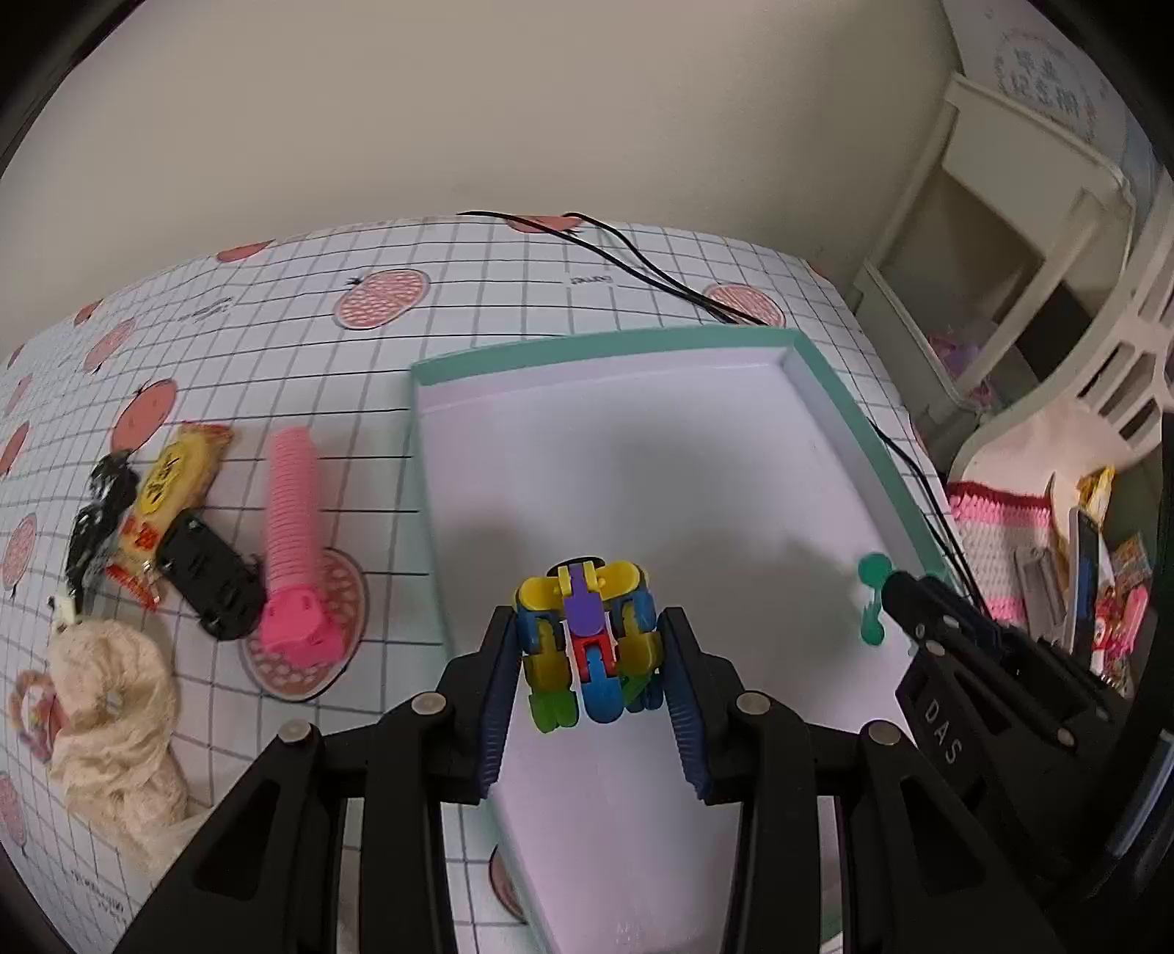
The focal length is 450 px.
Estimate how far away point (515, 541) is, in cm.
18.7
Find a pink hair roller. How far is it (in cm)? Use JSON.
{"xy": [299, 627], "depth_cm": 13.4}
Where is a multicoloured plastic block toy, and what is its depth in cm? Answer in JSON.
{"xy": [601, 604], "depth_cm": 10.3}
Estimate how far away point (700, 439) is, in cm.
22.5
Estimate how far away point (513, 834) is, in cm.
13.2
